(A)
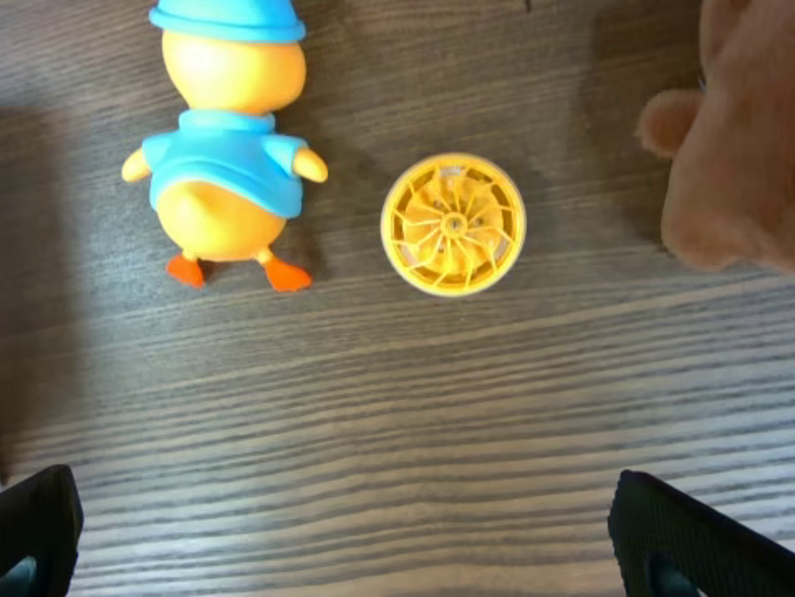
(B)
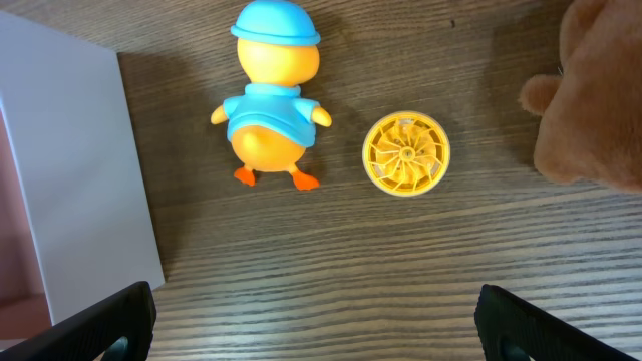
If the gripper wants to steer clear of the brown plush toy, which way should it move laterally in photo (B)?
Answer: left
